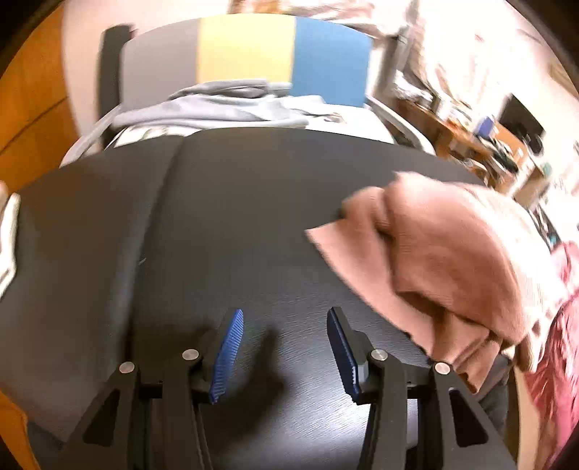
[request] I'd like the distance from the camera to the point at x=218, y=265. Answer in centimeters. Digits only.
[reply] 22.6
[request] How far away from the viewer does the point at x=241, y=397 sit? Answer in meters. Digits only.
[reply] 0.155
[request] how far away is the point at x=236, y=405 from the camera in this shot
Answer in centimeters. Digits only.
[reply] 15.0
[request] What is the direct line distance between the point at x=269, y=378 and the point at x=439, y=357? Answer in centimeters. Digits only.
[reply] 17.5
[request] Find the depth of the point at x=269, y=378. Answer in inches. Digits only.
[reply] 6.6
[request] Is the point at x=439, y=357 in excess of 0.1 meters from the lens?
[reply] Yes
